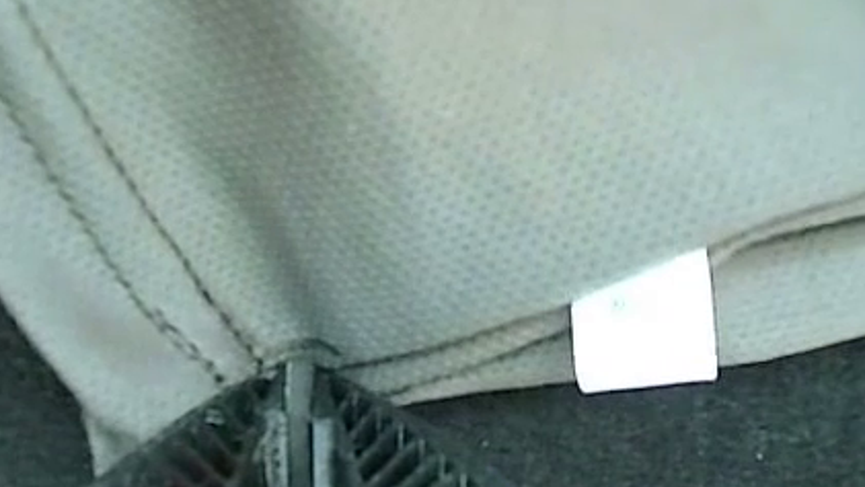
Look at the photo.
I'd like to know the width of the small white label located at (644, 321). 25 mm.
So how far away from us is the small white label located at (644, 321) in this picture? 154 mm.
